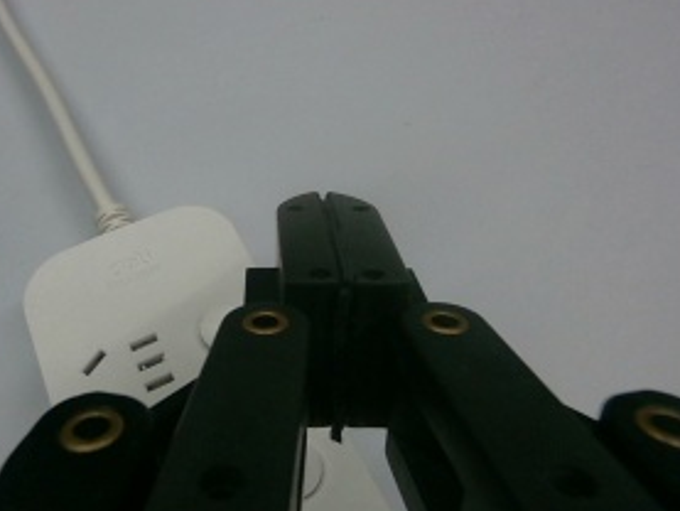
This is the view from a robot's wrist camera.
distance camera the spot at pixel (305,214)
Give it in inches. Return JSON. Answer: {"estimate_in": 4.1}
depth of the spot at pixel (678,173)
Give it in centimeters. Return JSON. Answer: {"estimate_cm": 23.8}
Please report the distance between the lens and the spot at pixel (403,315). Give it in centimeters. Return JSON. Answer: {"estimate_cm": 8.1}
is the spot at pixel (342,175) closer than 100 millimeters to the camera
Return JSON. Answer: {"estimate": false}
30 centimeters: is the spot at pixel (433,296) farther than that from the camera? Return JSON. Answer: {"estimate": false}
